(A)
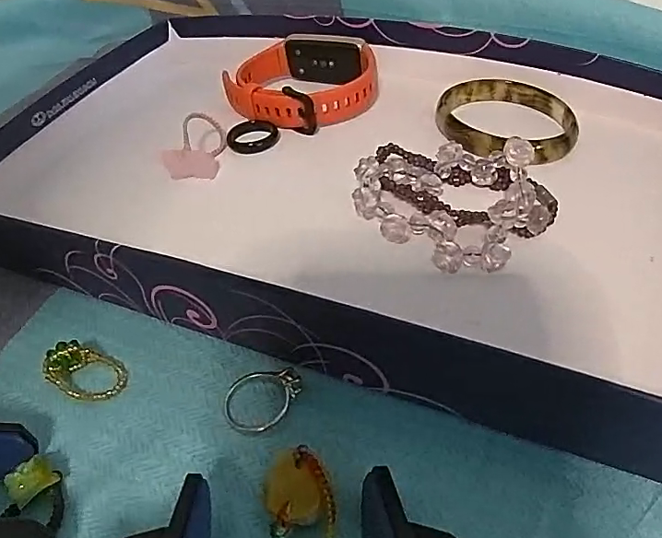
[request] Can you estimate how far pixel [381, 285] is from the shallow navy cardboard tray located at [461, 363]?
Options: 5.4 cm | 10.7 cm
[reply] 5.4 cm
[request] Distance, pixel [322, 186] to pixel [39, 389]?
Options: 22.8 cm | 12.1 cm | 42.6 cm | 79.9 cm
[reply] 12.1 cm
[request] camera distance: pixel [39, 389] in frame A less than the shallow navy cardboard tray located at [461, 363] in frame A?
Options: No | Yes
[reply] No
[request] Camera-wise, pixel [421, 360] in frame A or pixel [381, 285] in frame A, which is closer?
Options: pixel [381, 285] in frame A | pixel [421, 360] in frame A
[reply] pixel [421, 360] in frame A
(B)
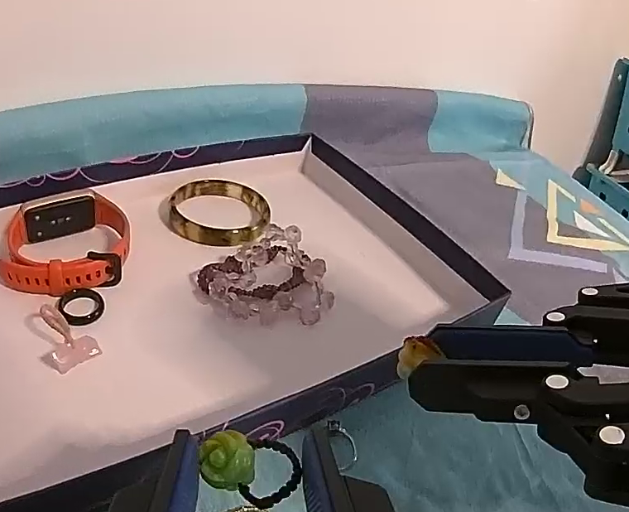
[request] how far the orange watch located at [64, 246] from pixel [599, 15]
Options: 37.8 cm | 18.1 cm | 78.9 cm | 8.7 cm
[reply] 78.9 cm
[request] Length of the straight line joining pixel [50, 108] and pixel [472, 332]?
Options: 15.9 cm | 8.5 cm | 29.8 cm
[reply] 29.8 cm
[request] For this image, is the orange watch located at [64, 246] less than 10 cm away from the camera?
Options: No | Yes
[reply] No
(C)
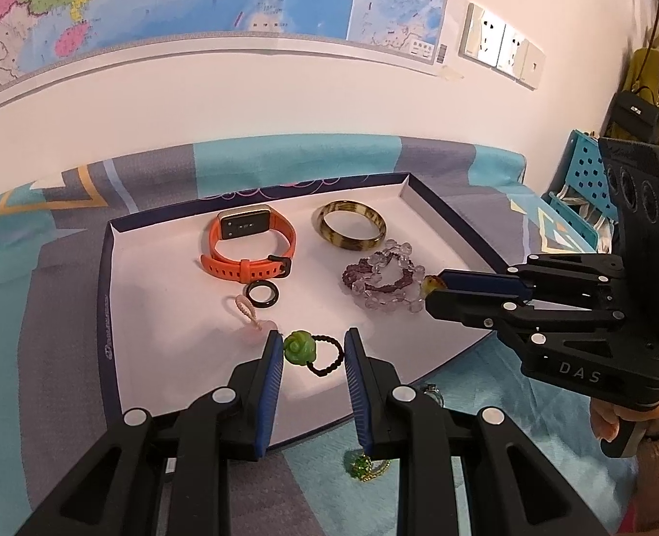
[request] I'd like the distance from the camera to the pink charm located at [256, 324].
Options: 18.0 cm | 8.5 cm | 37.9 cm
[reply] 18.0 cm
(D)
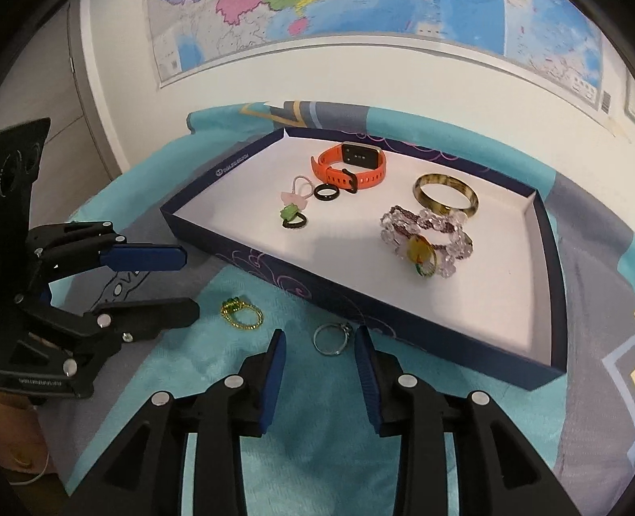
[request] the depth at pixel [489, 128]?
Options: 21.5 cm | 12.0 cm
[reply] 21.5 cm
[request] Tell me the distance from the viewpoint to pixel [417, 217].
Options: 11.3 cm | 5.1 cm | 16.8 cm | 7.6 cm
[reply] 16.8 cm
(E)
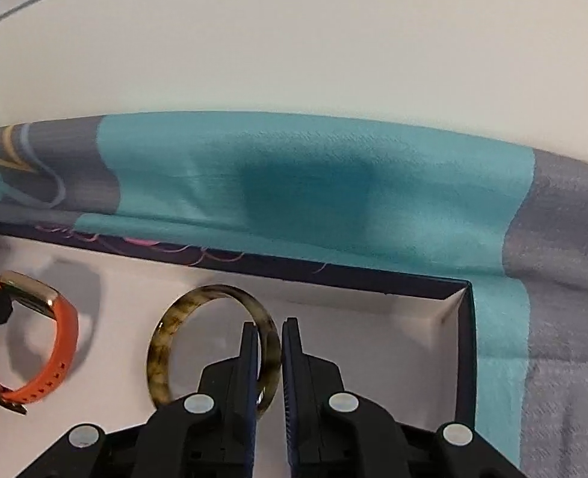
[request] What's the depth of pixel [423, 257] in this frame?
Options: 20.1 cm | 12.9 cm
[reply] 20.1 cm
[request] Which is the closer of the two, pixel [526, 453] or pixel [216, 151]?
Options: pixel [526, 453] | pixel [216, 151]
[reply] pixel [526, 453]
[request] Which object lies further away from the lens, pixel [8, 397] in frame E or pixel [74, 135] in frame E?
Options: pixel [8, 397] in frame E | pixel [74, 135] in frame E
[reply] pixel [74, 135] in frame E
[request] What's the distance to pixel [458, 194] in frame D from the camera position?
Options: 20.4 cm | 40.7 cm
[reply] 20.4 cm
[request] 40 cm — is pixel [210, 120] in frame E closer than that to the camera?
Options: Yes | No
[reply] Yes
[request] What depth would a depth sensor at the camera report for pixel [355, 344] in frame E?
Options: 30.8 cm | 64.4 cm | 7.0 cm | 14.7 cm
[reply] 14.7 cm
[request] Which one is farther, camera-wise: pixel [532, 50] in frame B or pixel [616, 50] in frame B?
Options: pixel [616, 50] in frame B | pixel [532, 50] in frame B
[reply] pixel [616, 50] in frame B
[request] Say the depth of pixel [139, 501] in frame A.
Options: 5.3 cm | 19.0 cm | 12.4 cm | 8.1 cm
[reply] 12.4 cm
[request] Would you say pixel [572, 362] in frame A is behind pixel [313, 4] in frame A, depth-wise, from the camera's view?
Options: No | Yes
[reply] No
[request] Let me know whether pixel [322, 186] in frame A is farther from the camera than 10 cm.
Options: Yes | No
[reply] Yes
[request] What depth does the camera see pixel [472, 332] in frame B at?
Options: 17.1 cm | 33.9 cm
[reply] 17.1 cm
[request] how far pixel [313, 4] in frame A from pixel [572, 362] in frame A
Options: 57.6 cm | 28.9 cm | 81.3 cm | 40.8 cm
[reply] 28.9 cm
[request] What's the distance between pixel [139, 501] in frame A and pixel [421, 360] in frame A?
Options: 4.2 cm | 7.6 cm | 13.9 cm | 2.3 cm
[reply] 7.6 cm
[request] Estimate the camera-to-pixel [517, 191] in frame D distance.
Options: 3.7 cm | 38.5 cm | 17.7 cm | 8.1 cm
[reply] 17.7 cm
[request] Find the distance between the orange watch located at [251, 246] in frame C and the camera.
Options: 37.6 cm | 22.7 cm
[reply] 22.7 cm
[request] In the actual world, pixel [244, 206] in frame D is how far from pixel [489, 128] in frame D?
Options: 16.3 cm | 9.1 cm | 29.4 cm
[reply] 29.4 cm
